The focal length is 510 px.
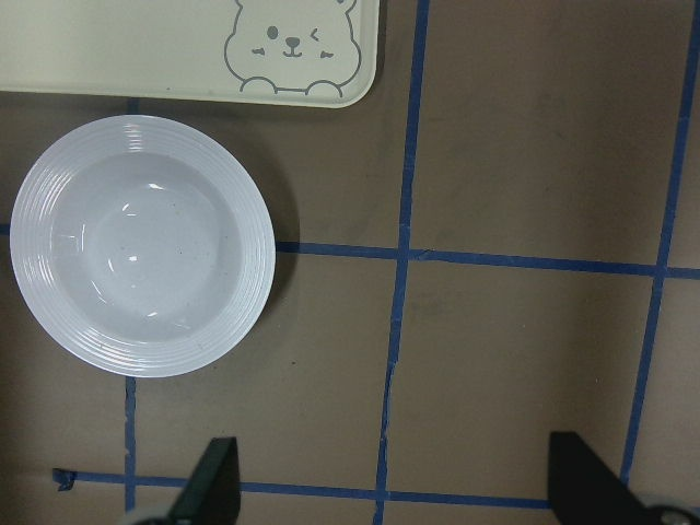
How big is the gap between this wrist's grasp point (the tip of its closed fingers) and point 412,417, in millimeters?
339

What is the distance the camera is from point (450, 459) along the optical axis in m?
0.491

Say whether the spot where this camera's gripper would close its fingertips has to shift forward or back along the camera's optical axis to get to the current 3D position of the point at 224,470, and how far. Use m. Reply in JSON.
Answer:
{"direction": "back", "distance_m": 0.029}

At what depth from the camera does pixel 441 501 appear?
19.61 inches

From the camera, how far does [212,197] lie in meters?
0.434

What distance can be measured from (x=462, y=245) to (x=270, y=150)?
0.624 feet

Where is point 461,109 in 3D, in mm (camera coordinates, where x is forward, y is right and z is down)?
(441, 94, -132)

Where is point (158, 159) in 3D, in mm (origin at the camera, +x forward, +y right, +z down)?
(422, -161, -86)

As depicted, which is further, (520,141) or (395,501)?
(395,501)

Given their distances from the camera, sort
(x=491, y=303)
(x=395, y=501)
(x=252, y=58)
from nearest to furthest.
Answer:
(x=252, y=58), (x=491, y=303), (x=395, y=501)

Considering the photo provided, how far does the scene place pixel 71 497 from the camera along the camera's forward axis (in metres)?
0.497

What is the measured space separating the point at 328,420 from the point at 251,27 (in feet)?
1.176

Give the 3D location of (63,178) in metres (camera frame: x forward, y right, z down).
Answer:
(0.422, -0.239, -0.070)

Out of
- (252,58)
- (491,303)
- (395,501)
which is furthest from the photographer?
(395,501)

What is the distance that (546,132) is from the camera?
44.4 centimetres

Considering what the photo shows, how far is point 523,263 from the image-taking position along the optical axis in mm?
462

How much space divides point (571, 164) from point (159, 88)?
1.195 feet

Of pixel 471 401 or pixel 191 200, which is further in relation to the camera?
pixel 471 401

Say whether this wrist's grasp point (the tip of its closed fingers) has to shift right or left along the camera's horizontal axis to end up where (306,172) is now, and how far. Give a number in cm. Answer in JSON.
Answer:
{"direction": "left", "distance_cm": 5.2}

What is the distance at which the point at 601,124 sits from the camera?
44.3 cm

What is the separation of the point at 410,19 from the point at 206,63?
0.582ft

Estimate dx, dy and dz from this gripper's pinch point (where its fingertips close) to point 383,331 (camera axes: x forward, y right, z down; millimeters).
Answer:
(311, 17, 7)

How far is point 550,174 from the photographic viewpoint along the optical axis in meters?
0.449

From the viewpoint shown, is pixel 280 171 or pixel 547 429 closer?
pixel 280 171

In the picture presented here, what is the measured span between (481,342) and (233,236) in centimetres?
24.5

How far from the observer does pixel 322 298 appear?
467 millimetres

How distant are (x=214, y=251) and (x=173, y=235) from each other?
3.9 cm
